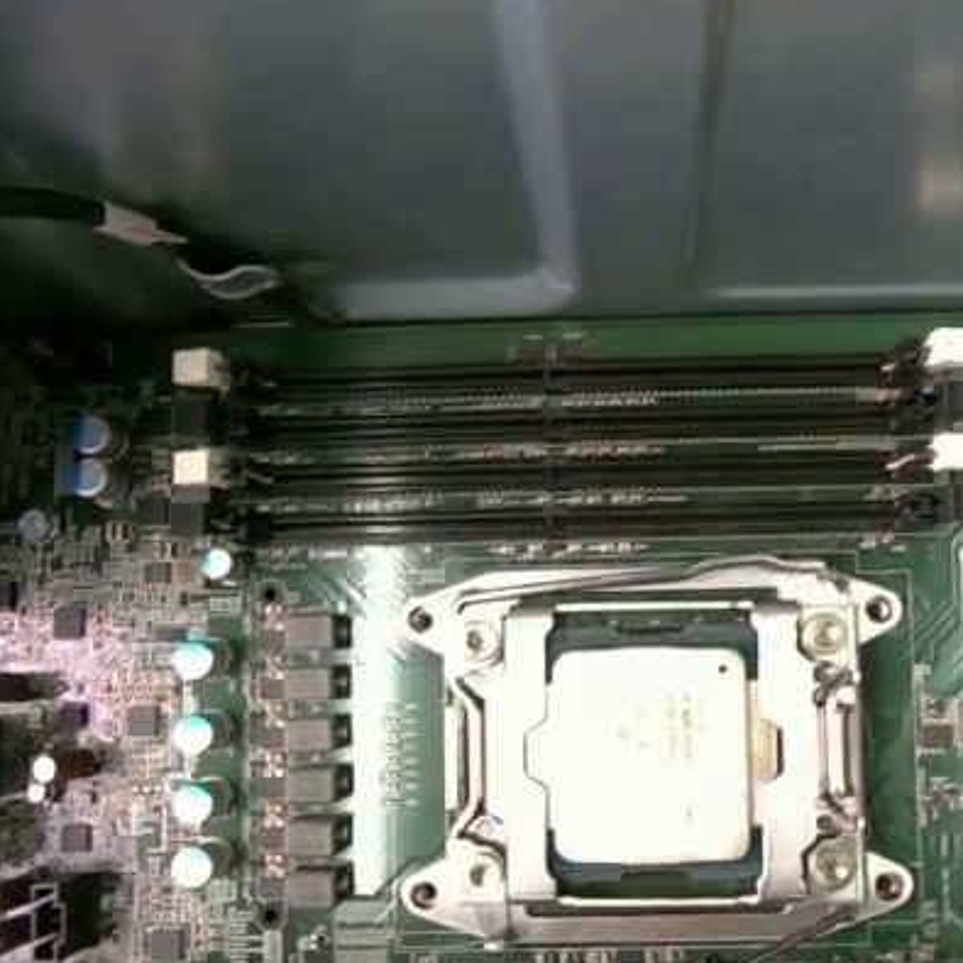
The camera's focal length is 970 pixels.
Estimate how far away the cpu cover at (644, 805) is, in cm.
19.6
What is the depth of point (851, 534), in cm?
20.0
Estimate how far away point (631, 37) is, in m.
0.116
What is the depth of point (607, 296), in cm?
19.7
